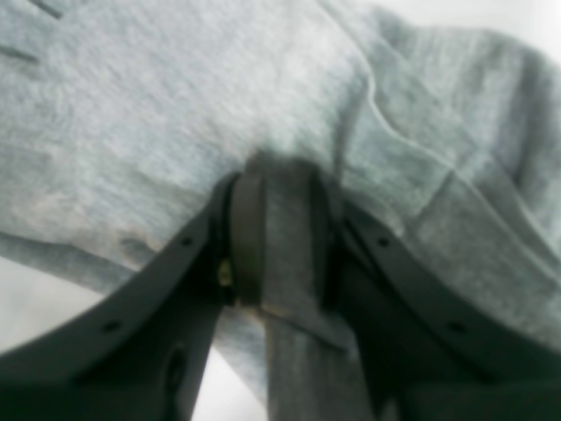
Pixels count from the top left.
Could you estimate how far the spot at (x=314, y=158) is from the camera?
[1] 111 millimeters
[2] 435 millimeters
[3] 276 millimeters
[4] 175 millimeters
1
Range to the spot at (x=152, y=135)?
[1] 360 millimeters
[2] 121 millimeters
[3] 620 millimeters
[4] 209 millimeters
2
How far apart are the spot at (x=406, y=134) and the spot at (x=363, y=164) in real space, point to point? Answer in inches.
0.7 inches
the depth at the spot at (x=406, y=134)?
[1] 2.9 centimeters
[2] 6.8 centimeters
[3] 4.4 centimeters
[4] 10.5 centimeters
4
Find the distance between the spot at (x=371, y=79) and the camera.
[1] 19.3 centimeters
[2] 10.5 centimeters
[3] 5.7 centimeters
2
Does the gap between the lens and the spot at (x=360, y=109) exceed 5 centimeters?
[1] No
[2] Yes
2
